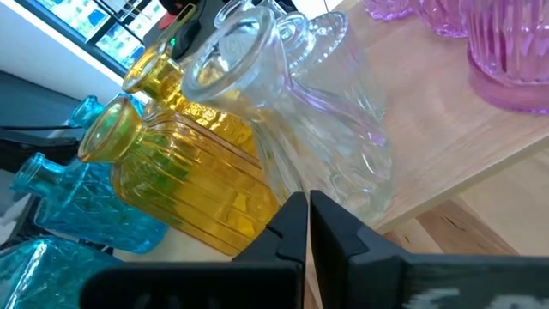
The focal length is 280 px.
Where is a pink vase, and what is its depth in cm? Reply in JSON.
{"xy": [508, 22], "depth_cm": 11.1}
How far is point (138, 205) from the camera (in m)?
0.145
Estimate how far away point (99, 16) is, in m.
2.506
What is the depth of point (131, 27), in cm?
260.3
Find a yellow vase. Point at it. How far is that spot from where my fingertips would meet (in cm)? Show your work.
Where the fingertips would meet: pixel (306, 203), depth ≈ 10.9 cm
Yellow vase: pixel (187, 177), depth ≈ 14.6 cm
Ahead = object depth − fingertip depth = 14.6 − 10.9 = 3.7 cm
Right of the fingertips ≈ -5.9 cm
Down from the fingertips ≈ -0.7 cm
Distance = √(ahead² + right² + down²) = √(3.7² + (-5.9)² + (-0.7)²) = 7.0 cm
